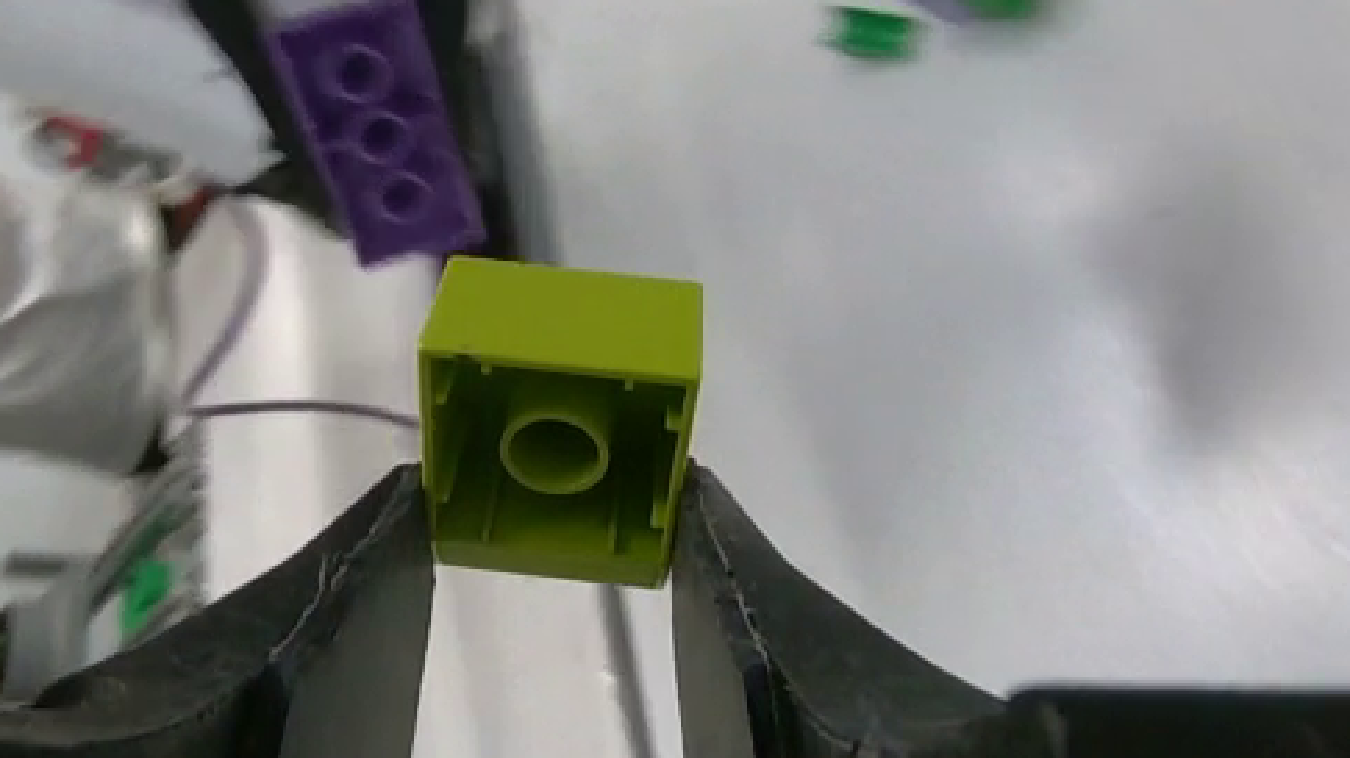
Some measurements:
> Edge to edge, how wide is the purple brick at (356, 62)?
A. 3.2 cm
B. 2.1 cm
A
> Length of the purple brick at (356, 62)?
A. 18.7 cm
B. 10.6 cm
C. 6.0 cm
C
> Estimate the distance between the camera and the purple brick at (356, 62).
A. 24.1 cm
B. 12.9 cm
A
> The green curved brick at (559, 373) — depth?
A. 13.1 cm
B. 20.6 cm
A
